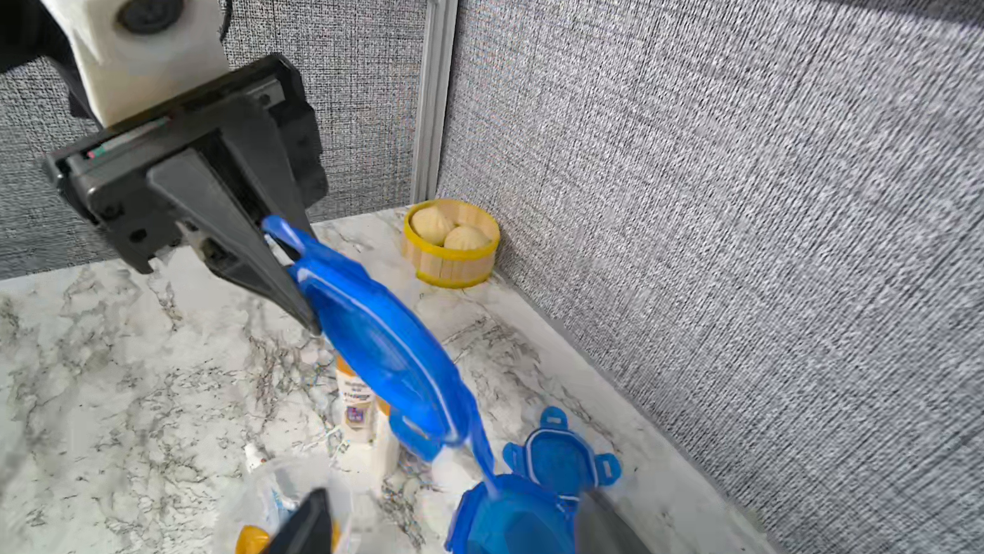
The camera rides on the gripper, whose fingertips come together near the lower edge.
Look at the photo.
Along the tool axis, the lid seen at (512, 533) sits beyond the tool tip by 11.8 centimetres.
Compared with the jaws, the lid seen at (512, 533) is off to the right.
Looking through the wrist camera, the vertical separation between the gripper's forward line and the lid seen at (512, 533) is 18.2 centimetres down.
